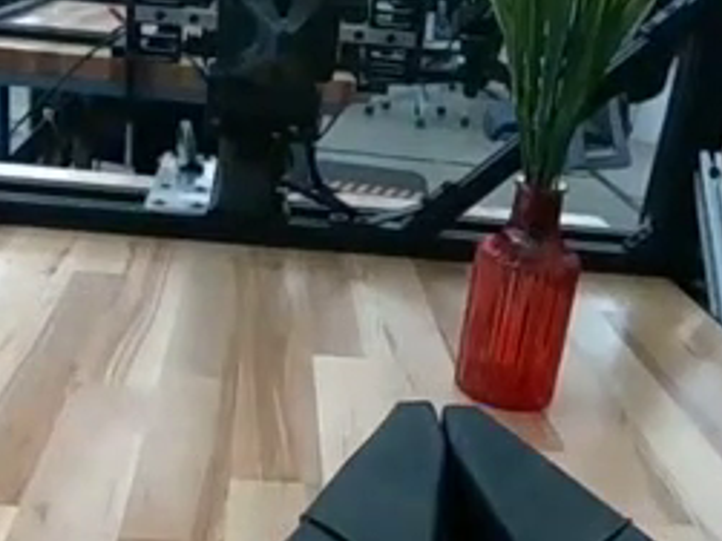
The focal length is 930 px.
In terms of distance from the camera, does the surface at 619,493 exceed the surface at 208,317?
no

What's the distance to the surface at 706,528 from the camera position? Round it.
Its depth is about 17 inches.

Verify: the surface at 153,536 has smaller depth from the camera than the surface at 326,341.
yes

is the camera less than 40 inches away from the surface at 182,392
yes

